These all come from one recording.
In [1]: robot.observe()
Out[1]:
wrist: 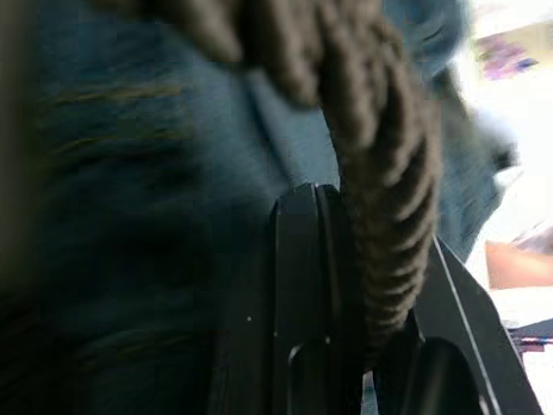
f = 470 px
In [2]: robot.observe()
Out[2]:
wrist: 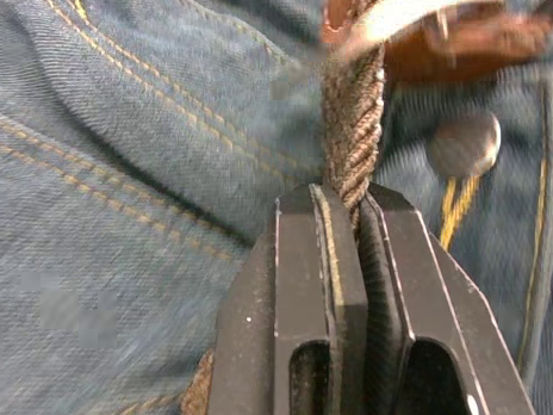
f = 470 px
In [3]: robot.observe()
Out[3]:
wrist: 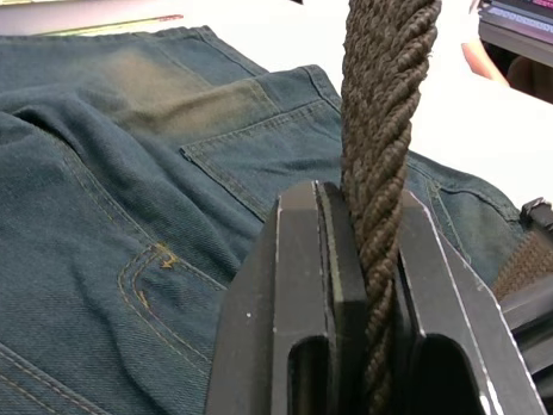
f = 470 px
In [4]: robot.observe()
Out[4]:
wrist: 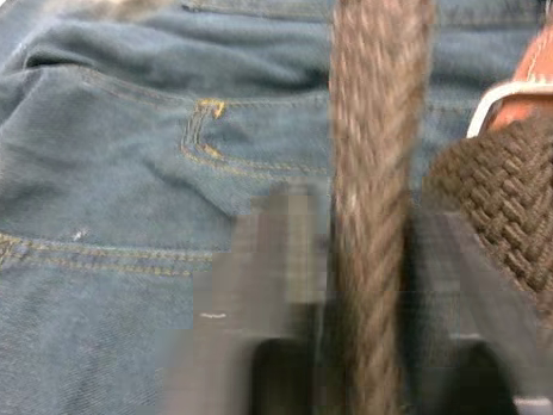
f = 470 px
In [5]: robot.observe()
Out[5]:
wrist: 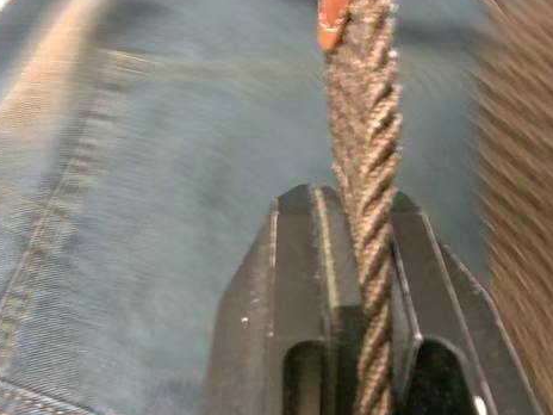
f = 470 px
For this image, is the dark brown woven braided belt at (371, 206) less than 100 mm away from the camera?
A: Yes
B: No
A
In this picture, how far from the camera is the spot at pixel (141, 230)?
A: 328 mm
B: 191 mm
B
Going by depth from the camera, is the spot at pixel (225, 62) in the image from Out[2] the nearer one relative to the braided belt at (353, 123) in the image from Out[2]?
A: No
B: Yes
A
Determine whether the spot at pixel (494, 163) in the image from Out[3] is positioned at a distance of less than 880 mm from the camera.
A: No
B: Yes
B
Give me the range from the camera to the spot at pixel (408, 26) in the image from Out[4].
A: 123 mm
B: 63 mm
B
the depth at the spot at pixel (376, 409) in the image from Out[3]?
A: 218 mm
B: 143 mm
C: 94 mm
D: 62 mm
D
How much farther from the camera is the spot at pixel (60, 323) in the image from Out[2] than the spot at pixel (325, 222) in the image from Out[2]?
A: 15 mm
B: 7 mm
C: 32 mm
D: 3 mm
C
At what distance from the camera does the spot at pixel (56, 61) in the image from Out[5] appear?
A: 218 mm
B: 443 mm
A
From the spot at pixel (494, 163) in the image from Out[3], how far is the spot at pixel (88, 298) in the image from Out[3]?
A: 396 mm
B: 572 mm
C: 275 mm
A
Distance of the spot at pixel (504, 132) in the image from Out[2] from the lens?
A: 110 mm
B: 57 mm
A
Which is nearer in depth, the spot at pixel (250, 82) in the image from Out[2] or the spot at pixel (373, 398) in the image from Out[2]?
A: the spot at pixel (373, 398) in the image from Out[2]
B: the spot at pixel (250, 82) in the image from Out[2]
A
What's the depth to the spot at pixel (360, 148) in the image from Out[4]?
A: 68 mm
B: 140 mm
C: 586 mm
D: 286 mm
A
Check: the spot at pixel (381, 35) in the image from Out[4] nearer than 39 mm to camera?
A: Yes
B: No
B
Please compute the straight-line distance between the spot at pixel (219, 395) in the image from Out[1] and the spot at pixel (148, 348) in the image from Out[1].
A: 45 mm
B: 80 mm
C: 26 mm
C
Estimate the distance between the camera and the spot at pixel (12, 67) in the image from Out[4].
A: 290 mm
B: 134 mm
A
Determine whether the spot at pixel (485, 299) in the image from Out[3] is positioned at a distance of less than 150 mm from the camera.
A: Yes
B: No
A
